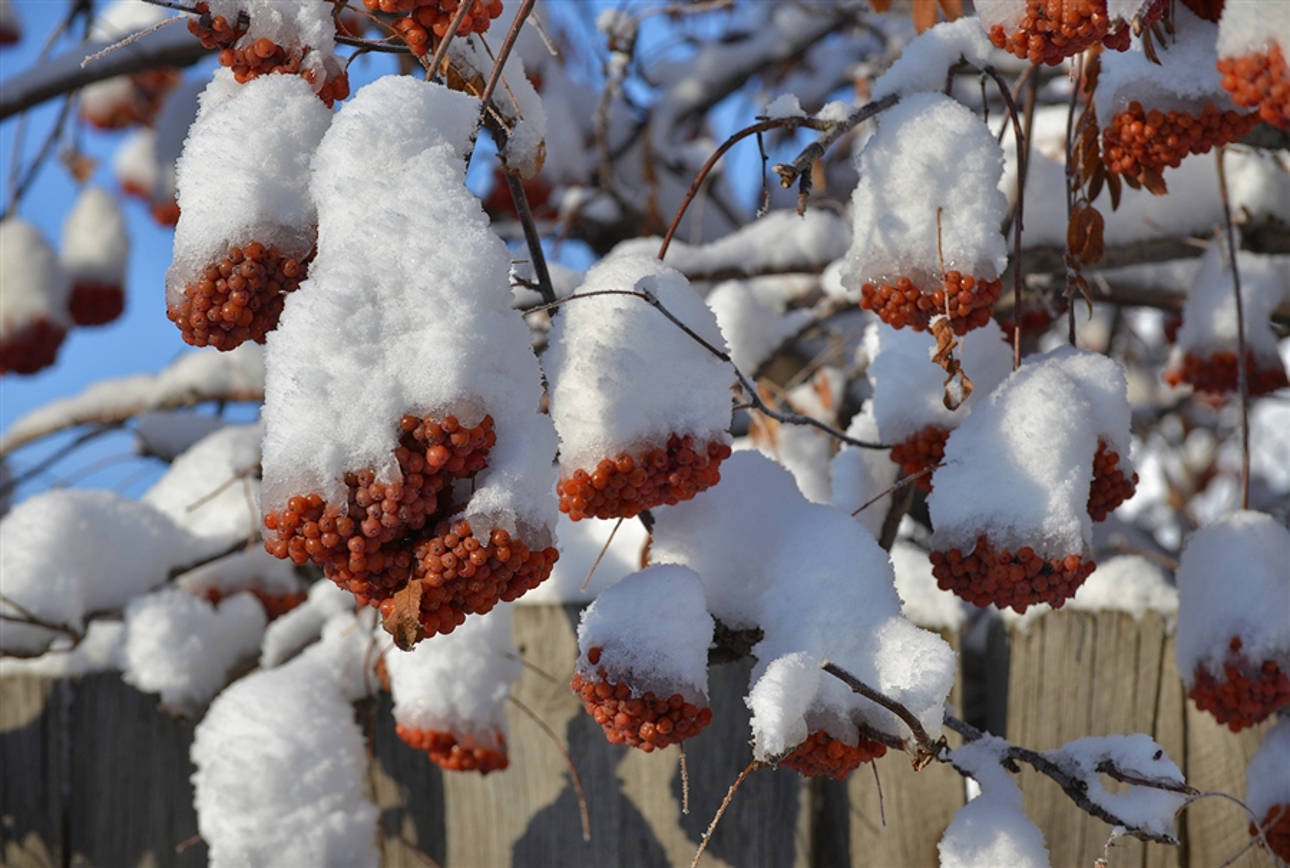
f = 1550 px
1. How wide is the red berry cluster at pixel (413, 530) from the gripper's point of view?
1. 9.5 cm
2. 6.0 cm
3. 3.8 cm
1
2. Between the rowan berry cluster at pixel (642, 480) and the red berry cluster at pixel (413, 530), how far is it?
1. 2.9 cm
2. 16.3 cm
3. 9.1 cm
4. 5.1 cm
3
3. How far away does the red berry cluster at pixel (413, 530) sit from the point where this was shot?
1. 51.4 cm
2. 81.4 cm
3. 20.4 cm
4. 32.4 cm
1
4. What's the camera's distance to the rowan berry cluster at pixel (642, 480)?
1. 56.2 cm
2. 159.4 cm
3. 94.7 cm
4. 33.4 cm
1
